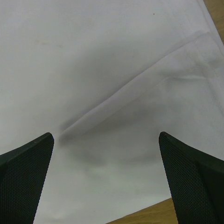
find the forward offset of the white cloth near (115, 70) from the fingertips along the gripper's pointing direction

40 mm.

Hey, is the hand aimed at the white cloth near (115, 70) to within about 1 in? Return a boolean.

False

